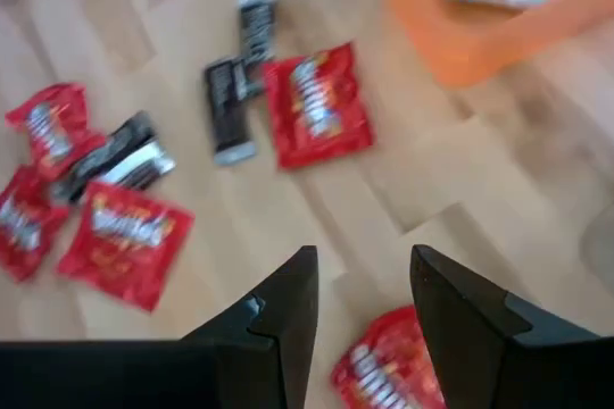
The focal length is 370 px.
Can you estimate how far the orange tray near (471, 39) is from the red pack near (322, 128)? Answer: 0.108 m
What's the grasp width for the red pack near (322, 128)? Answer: 0.064 m
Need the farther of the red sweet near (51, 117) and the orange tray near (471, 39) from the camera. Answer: the red sweet
